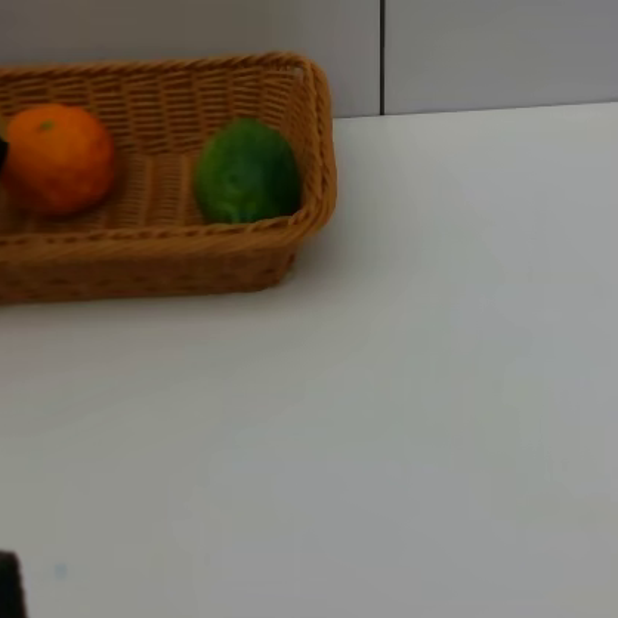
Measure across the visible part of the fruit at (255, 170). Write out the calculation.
Physical size ≈ 6.0 cm
Edges: (195, 170), (297, 170)
Apparent size = 297 - 195 = 102 px
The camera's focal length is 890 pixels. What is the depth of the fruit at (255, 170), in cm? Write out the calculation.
Depth = focal length * physical size / apparent size = 890 * 6.0 / 102 = 52.4 cm
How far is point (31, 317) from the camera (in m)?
0.533
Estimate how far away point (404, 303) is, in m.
0.528
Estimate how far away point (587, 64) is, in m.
0.644
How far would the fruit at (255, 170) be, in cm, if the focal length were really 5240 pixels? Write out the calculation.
Depth = focal length * physical size / apparent size = 5240 * 6.0 / 102 = 308.2 cm
